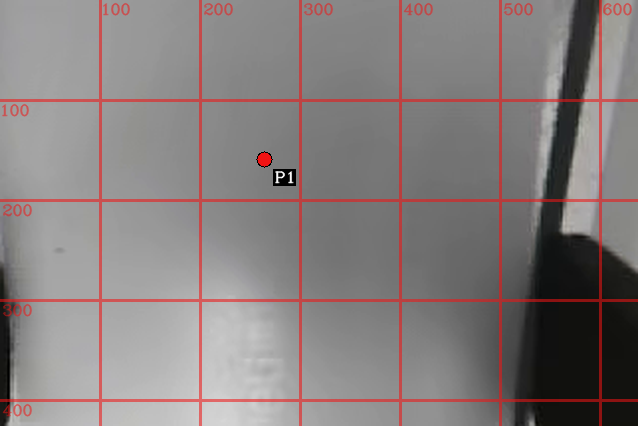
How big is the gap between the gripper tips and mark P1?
2.5 cm
